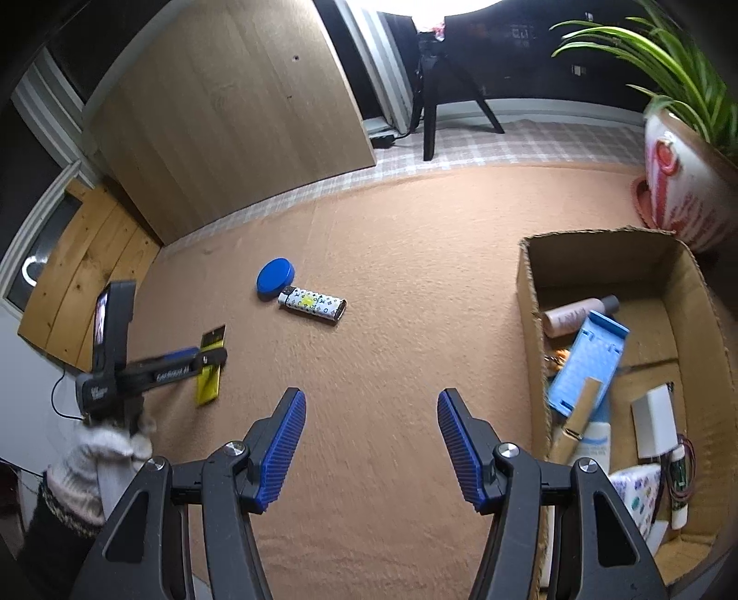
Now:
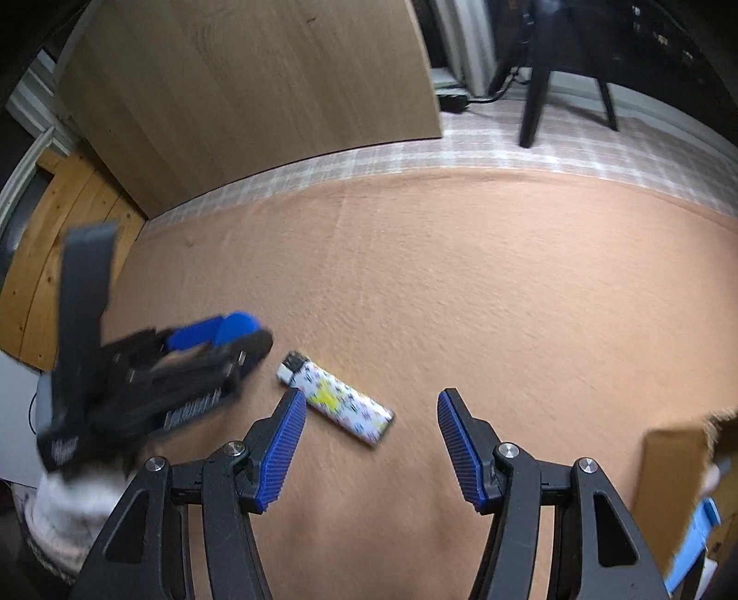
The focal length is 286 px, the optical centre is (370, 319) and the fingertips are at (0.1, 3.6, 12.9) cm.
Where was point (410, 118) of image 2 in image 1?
[354, 156]
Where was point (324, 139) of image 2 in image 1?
[301, 175]
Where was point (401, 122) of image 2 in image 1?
[348, 159]
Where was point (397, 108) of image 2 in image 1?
[345, 150]
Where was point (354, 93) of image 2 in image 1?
[318, 144]
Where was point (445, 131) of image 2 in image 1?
[378, 161]
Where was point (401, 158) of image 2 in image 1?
[350, 181]
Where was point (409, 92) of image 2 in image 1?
[351, 139]
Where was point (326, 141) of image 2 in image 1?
[302, 176]
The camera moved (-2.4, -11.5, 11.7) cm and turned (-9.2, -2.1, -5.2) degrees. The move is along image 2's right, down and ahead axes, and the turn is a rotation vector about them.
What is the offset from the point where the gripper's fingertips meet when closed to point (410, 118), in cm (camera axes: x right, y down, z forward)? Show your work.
Match in image 1: (354, 156)
Lens distortion: too large to triangulate
Depth ≈ 21.9 cm
Right of the camera ≈ 3.7 cm
Down from the camera ≈ -18.9 cm
Offset = (right, down, depth) − fingertips = (3.7, -18.9, 21.9) − (0.1, 3.6, 12.9) = (3.6, -22.5, 9.0) cm
Would closing now pinch that exact spot? no
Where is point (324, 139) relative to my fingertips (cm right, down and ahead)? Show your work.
Match in image 1: (301, 175)
Lens distortion: noticeable, but triangulation still works here
Corrected for the turn = (301, 175) rotated by (9.2, 2.1, 5.2) degrees = (322, 107)
Parallax in y = 107 − 139 = -32 px
Pixels from centre = 107 − 319 = -212 px
Depth = (focal length × move down − pixels from centre × move ahead) ÷ parallax = (286 × (-11.5) − (-212) × 11.7) ÷ (-32) = (-3289 − (-2480.4)) ÷ (-32) = -808.6 ÷ (-32) = 25.3 cm
Right of the camera ≈ -4.8 cm
Down from the camera ≈ -18.8 cm
Offset = (right, down, depth) − fingertips = (-4.8, -18.8, 25.3) − (0.1, 3.6, 12.9) = (-4.9, -22.4, 12.4) cm
Would closing now pinch that exact spot? no
